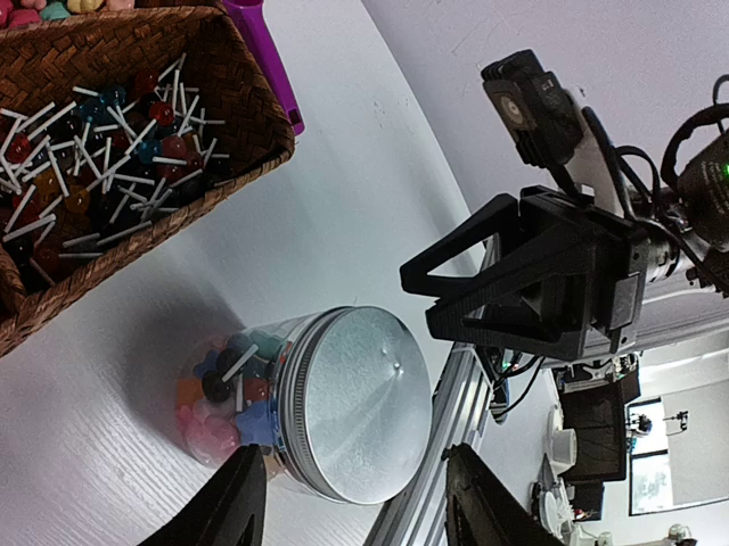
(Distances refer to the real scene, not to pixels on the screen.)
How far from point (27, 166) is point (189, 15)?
106mm

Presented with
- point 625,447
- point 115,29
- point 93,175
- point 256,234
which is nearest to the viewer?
point 115,29

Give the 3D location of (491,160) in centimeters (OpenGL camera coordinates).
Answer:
(23.7, 18.0, -61.7)

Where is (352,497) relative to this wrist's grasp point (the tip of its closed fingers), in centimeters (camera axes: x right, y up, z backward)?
(0.0, -3.2, -3.1)

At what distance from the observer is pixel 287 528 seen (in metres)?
0.211

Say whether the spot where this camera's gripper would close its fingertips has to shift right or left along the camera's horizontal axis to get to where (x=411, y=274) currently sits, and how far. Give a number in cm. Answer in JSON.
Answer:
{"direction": "right", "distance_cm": 3.2}

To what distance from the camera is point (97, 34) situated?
12.0cm

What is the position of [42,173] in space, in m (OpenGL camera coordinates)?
(-0.144, 0.043, -0.136)

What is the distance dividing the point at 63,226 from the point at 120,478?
0.125m

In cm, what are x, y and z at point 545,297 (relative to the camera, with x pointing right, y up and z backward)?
(9.1, -1.5, -16.8)

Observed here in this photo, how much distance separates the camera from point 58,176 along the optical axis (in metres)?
0.141

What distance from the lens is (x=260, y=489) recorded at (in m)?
0.092

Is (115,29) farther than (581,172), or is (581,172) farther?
(581,172)

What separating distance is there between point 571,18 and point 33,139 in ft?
2.145

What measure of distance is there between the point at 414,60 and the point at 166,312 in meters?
0.571

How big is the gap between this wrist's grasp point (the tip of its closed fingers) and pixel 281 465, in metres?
0.046

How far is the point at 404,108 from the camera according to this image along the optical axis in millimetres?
526

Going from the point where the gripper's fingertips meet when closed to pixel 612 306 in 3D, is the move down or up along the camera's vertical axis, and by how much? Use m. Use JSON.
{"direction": "up", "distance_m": 0.035}

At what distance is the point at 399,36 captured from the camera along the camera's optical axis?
0.565 m

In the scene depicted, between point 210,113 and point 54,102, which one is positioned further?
point 210,113

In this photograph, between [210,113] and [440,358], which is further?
[440,358]

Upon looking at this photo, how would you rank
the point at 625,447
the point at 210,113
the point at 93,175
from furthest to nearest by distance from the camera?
the point at 625,447 > the point at 210,113 > the point at 93,175

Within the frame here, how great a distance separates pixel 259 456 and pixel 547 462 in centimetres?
81.2

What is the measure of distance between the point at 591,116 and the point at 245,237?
0.213 metres

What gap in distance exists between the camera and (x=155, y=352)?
182 mm

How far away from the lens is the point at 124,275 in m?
0.177

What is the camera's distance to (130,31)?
135 millimetres
